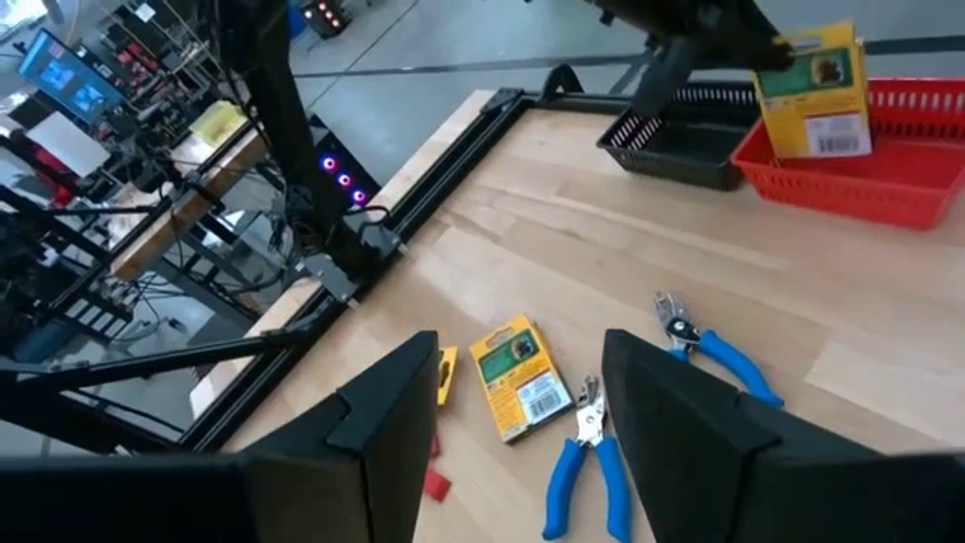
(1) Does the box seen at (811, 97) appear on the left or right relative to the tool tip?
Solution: right
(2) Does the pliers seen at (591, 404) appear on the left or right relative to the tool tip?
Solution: right
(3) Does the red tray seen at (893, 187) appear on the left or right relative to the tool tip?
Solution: right
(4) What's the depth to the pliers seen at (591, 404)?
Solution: 41.0 cm
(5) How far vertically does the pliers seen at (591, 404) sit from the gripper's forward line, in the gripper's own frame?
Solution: 19.6 cm down
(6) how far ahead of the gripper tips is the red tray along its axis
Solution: 24.7 cm
